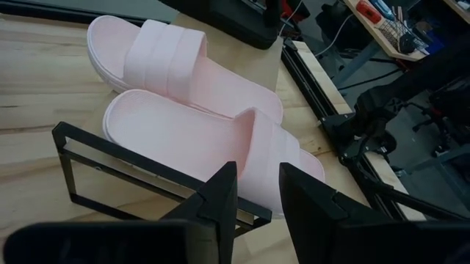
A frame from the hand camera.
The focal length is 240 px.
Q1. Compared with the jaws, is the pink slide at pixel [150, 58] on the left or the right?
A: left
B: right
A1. A: left

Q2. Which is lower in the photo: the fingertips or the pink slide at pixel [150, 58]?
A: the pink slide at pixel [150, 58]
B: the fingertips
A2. B: the fingertips

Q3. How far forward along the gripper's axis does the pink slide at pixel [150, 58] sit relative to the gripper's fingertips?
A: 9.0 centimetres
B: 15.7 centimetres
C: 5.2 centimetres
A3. B: 15.7 centimetres

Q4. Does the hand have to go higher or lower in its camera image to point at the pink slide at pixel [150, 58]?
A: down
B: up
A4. B: up

